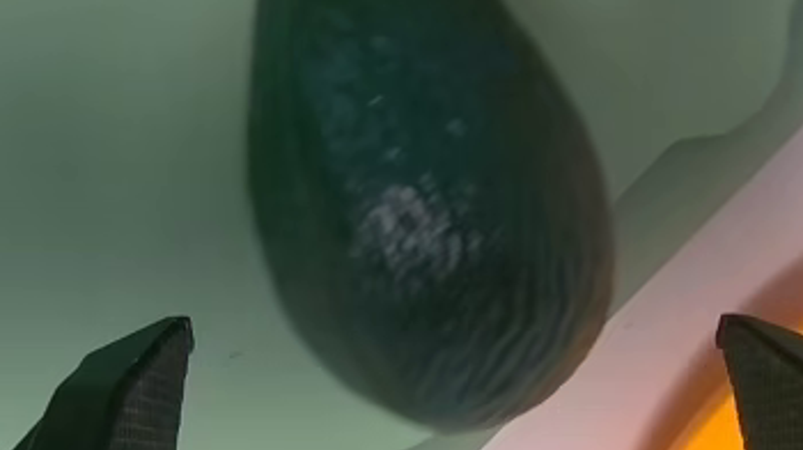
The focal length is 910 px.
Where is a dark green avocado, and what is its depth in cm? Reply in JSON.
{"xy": [432, 207], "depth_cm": 13.6}
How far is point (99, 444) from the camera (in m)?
0.093
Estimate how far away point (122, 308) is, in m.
0.179
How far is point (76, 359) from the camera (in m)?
0.179
